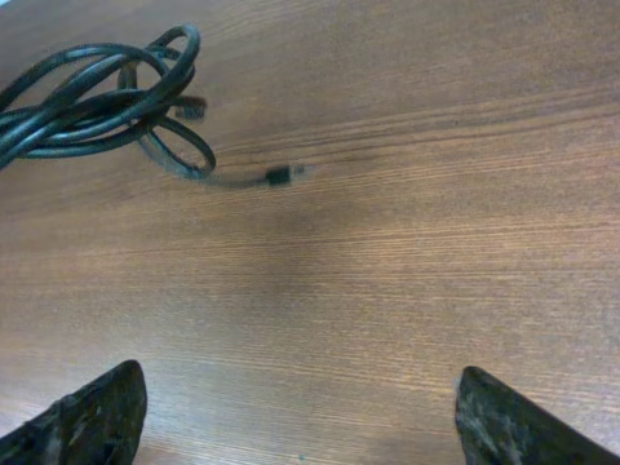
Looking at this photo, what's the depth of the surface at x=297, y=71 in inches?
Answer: Around 15.9 in.
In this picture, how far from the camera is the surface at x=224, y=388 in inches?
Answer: Around 13.9 in.
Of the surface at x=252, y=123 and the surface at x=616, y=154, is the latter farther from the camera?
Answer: No.
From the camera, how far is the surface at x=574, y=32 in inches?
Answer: Around 11.8 in.
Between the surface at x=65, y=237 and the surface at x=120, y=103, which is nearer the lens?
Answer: The surface at x=120, y=103.
